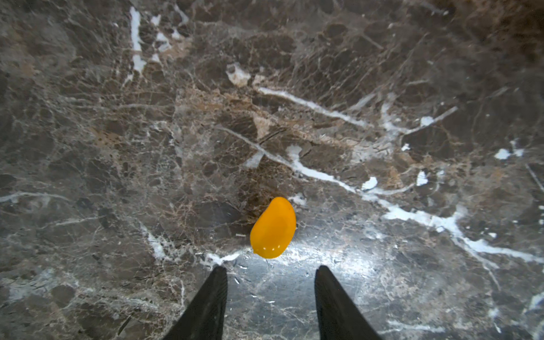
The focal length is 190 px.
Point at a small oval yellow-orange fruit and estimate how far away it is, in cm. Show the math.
Position in the image: (272, 231)
Endpoints: (258, 254), (291, 205)
Span in pixels = √((291 - 258)² + (254 - 205)²) = 59 px
Real span ≈ 3.6 cm
Distance from the camera = focal length · real span / span in pixels = 190 · 3.6 / 59 = 11.6 cm
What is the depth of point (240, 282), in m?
0.14
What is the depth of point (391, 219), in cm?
14.3
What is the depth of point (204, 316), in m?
0.07
